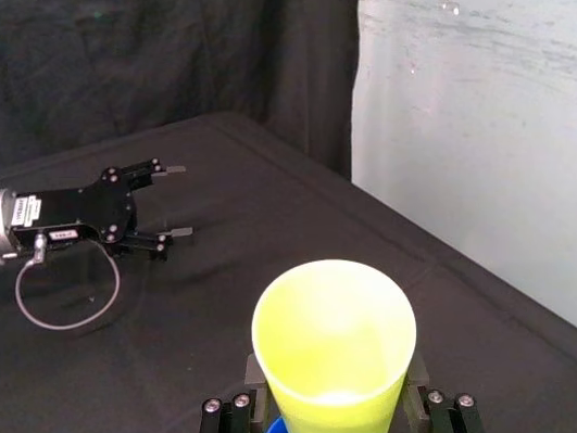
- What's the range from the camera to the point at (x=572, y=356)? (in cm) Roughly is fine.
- 35 centimetres
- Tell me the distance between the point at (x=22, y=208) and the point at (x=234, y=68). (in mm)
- 544 millimetres
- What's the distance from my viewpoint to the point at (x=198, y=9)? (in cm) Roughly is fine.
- 74 centimetres
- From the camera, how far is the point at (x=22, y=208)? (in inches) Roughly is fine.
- 15 inches
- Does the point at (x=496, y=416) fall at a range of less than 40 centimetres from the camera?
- Yep
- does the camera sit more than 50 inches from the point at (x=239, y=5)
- Nope
